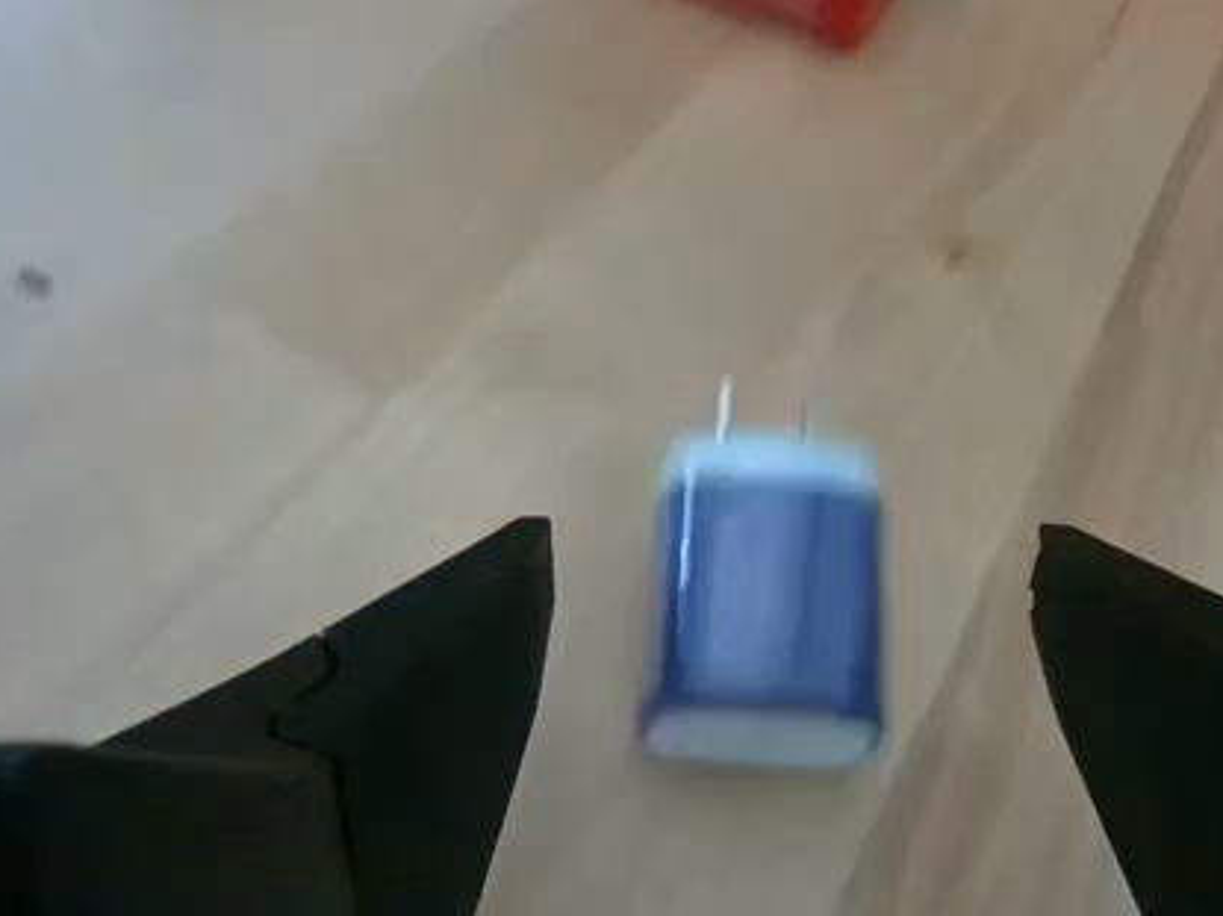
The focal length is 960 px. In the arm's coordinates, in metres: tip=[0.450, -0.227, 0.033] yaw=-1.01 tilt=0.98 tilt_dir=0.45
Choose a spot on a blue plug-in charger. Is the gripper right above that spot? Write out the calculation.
Blue plug-in charger: pixel (764, 699)
Where the gripper would land: (782, 570)
Gap right in the image ≈ -0.002 m
Gap up in the image ≈ -0.014 m
Image right, in the arm's axes = (cos(yaw), sin(yaw)) = (cos(-1.01), sin(-1.01)) = (0.532, -0.847)
Image up, in the arm's axes = (-sin(yaw), cos(yaw)) = (0.847, 0.532)
Move = gap right · image right + gap up · image up = -0.002 · (0.532, -0.847) + (-0.014) · (0.847, 0.532) = (-0.013, -0.006) m
Goal = tip + move = (0.450, -0.227) + (-0.013, -0.006) = (0.437, -0.233) m
Distance to move = √((-0.013)² + (-0.006)²) = 0.014 m
Lined up (within 0.02 m)? 0.014 < 0.02, so yes
